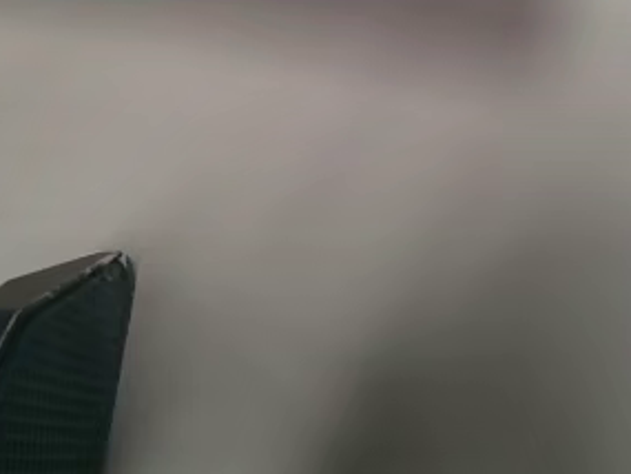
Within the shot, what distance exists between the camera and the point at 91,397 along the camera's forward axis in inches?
3.41

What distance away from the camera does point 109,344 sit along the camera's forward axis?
0.307 ft

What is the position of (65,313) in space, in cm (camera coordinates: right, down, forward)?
(-2.2, 0.7, 8.0)

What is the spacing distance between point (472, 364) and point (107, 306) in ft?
0.131

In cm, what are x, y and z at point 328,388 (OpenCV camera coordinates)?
(0.2, 1.7, 9.7)

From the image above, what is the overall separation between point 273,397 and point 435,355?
0.73 inches

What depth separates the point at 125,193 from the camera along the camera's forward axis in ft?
0.377

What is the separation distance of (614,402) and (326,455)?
32 mm

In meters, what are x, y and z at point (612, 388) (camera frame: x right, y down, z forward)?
(0.033, 0.017, 0.095)

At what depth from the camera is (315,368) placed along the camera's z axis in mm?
98

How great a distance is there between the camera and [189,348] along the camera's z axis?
100 mm

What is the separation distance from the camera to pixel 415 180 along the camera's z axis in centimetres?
11.5

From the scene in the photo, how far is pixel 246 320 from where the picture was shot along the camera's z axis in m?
0.102

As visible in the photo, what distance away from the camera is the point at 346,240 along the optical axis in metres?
0.109

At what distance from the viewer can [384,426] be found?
9.3 cm

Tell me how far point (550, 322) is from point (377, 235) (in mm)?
24
